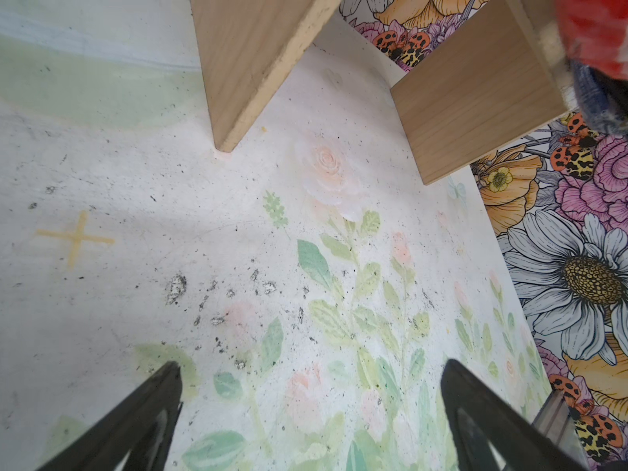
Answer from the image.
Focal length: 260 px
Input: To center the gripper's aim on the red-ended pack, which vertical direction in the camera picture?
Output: The gripper should go up.
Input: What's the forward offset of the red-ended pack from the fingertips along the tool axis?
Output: 8.7 centimetres from the fingertips.
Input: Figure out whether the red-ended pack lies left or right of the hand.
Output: Going by the photo, right.
